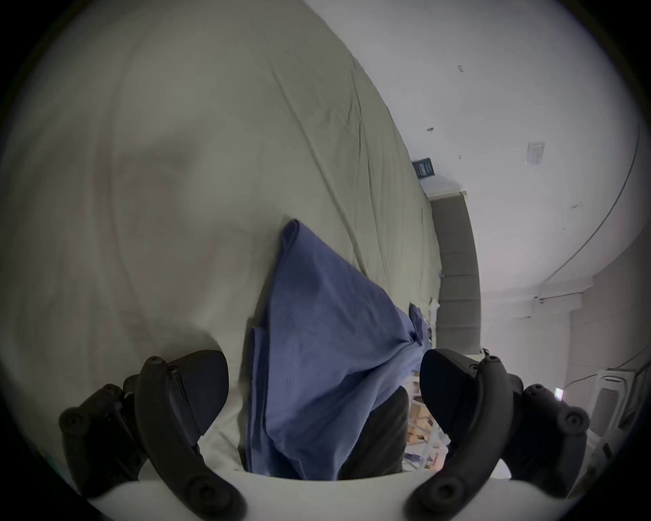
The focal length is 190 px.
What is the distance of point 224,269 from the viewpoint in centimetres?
9.6

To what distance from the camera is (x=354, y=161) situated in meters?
0.237

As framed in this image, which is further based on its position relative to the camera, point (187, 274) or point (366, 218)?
point (366, 218)

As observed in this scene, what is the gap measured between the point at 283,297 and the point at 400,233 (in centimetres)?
36.3

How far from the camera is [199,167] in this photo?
0.082 meters

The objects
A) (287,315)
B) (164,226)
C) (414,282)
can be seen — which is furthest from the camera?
(414,282)

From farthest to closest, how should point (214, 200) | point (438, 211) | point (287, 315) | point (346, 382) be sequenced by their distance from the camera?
point (438, 211) > point (346, 382) > point (287, 315) > point (214, 200)

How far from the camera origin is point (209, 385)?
60 millimetres

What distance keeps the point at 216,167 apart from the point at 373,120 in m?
0.411

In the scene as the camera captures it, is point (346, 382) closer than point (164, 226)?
No

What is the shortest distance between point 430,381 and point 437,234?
133.0cm

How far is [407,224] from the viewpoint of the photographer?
0.499 metres

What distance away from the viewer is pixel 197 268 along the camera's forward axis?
83 millimetres

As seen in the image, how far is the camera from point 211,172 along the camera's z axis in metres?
0.088

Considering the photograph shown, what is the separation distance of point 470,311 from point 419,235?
0.680m

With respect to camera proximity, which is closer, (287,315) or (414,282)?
(287,315)

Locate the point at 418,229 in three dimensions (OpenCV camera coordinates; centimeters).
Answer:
(35.8, -12.3, 68.2)

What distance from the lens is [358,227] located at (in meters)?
0.230

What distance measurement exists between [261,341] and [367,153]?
308 mm

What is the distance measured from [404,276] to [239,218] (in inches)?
15.98

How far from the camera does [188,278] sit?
0.258 ft

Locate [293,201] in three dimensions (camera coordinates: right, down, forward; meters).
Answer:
(-0.025, -0.045, 0.142)

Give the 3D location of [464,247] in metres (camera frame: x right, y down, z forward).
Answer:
(0.904, -0.088, 1.045)
